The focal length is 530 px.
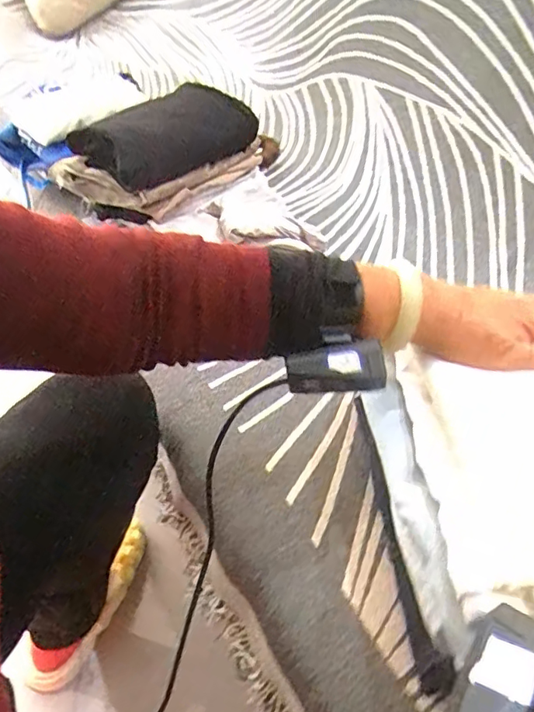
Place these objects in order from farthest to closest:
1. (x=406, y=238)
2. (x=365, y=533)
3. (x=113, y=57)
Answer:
(x=113, y=57), (x=406, y=238), (x=365, y=533)

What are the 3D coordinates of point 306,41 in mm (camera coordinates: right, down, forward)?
(89, -699, 1176)

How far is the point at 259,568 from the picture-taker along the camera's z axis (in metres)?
0.445

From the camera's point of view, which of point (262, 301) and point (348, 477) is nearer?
point (262, 301)

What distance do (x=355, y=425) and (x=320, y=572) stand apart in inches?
5.62

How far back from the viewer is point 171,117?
744 mm

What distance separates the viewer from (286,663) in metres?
0.414

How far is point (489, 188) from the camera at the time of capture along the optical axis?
2.531 feet

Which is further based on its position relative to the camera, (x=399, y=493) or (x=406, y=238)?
(x=406, y=238)

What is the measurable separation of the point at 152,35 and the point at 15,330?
145.7 centimetres

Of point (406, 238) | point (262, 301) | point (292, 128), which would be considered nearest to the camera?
point (262, 301)

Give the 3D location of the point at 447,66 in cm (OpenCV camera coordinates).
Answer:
(27.9, -44.8, 81.8)

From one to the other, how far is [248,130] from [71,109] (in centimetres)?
109.4

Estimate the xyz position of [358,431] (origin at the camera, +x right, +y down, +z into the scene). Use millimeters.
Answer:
(89, 73, 512)

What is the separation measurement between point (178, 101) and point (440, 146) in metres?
0.429

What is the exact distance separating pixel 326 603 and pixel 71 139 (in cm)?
64.1

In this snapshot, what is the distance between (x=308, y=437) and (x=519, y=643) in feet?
0.891

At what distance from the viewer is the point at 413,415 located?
1.333 ft

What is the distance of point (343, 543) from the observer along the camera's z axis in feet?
1.434

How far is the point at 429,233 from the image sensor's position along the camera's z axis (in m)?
0.912

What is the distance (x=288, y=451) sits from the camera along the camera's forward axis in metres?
0.492

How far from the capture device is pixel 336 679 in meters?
0.378
